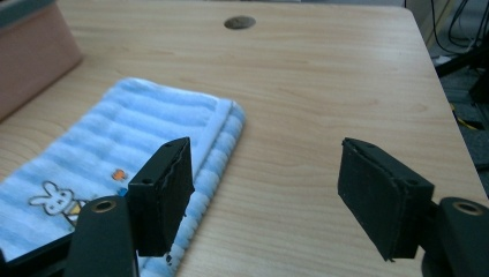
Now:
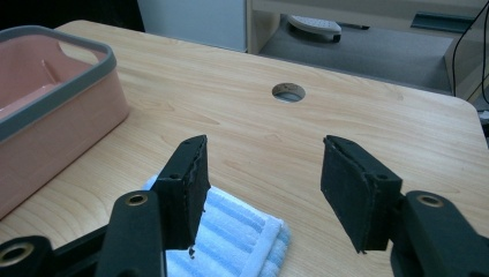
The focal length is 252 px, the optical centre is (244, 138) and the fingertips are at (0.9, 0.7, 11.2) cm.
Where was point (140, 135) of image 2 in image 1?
[96, 73]
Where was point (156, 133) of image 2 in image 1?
[112, 69]
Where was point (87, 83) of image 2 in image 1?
[25, 11]
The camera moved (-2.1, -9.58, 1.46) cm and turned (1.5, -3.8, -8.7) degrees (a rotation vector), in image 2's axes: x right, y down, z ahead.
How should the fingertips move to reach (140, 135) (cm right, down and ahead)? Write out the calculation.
In image 1: (96, 73)
Lens distortion: small
Corrected for the turn = (96, 73) rotated by (-1.5, 3.8, 8.7) degrees = (129, 63)
Disparity in y = 63 - 135 = -72 px
Pixels from centre = 63 - 138 = -75 px
Depth = (focal length * move down - pixels from centre * move ahead) / disparity = (252 * (-9.58) - (-75) * 1.46) / (-72) = (-2414.16 - (-109.5)) / (-72) = -2304.66 / (-72) = 32.0 cm
Right of the camera = (x - centre x) * depth / focal length = (140 - 244) * 32.0 / 252 = -13.2 cm
Down from the camera = (y - centre y) * depth / focal length = (135 - 138) * 32.0 / 252 = -0.4 cm
From the fingertips = (right, down, depth) - fingertips = (-13.2, -0.4, 32.0) - (0.9, 0.7, 11.2) = (-14.1, -1.1, 20.8) cm
Between the fingers? no
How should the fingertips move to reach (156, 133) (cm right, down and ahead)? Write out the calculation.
In image 1: (112, 69)
Lens distortion: small
Corrected for the turn = (112, 69) rotated by (-1.5, 3.8, 8.7) degrees = (144, 61)
Disparity in y = 61 - 133 = -72 px
Pixels from centre = 61 - 138 = -77 px
Depth = (focal length * move down - pixels from centre * move ahead) / disparity = (252 * (-9.58) - (-77) * 1.46) / (-72) = (-2414.16 - (-112.42)) / (-72) = -2301.74 / (-72) = 32.0 cm
Right of the camera = (x - centre x) * depth / focal length = (156 - 244) * 32.0 / 252 = -11.2 cm
Down from the camera = (y - centre y) * depth / focal length = (133 - 138) * 32.0 / 252 = -0.6 cm
From the fingertips = (right, down, depth) - fingertips = (-11.2, -0.6, 32.0) - (0.9, 0.7, 11.2) = (-12.1, -1.3, 20.8) cm
Between the fingers? no
